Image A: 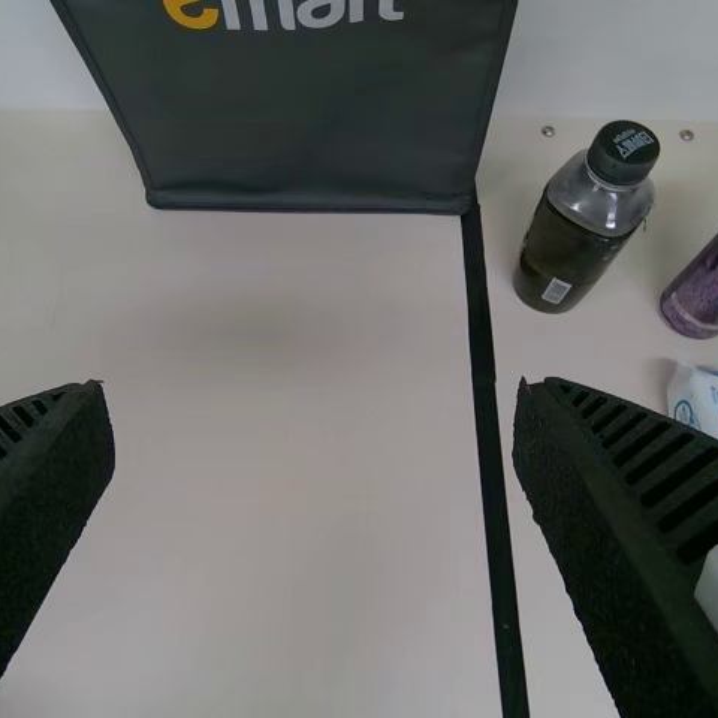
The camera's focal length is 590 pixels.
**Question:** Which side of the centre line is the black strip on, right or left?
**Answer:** right

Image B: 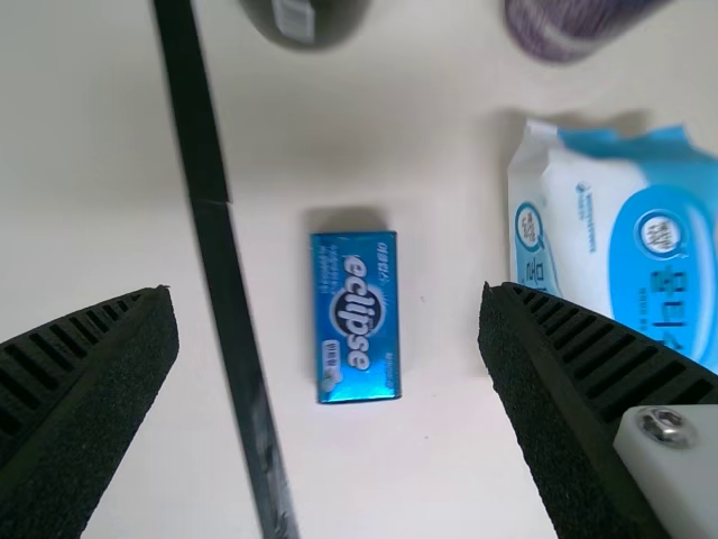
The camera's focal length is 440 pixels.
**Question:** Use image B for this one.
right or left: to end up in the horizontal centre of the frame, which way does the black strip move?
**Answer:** right

